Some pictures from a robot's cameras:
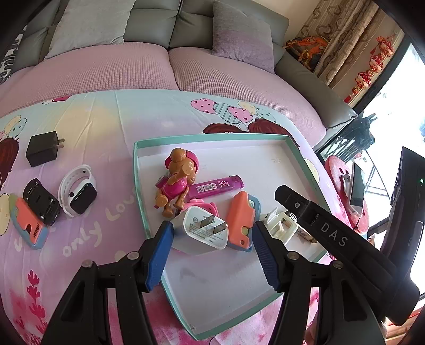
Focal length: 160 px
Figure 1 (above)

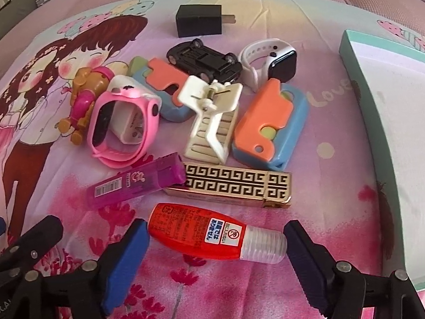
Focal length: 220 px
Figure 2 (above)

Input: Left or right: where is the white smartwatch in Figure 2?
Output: right
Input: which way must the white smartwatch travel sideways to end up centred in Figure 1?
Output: right
